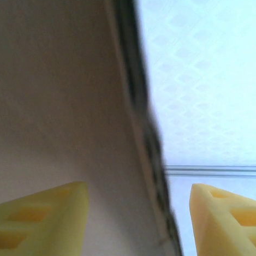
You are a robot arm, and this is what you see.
**Is pixel (242, 172) nearer the camera than pixel (82, 185) is? Yes or no?**
No

**Along the camera's depth axis, how much farther is pixel (252, 129) than pixel (64, 215)?**
~479 millimetres

**what is distance between pixel (242, 172) and pixel (191, 18)**
~612 millimetres

**Distance from camera to pixel (183, 201) minus distance to pixel (84, 209): what is it?**
~680 millimetres

**What's the 3D distance pixel (82, 185) to pixel (252, 129)?**
~577 millimetres

**Could you work out the distance between pixel (183, 201) and pixel (84, 209)?**
~752 millimetres

**Let me know the depth of pixel (191, 18).**
~330 millimetres

